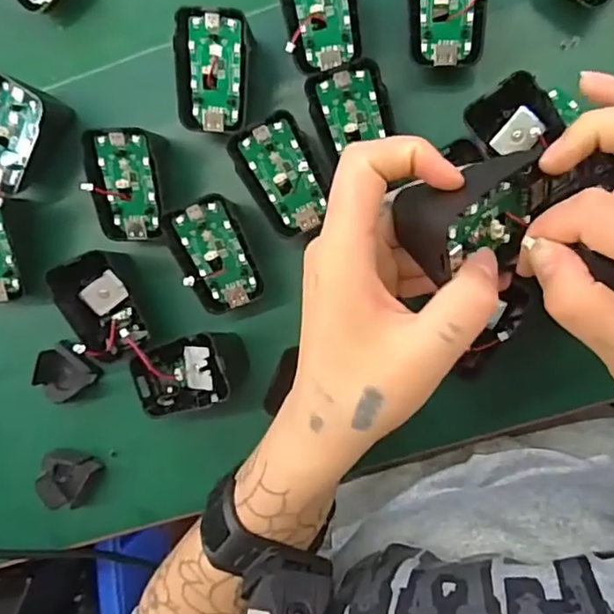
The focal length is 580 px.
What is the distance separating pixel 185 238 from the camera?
358mm

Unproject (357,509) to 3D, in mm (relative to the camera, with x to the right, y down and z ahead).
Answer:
(39, 141, 417)

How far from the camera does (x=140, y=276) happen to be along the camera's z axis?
39.2 centimetres

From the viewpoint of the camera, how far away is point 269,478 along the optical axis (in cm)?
27.4

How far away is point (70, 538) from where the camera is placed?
0.434 meters

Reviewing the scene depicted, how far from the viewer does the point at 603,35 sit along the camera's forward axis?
12.57 inches

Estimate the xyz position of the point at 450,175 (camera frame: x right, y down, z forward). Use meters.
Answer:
(0.056, -0.051, 0.216)

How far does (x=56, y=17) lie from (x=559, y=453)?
445mm

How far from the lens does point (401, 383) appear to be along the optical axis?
0.222m

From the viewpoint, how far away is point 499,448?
37.2 centimetres

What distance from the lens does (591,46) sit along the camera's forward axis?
32.1 cm

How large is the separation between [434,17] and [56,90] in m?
0.254

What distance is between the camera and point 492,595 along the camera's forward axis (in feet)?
0.819

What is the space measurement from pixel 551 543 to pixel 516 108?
24.2 cm

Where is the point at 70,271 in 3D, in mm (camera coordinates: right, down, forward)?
(-138, -23, 368)
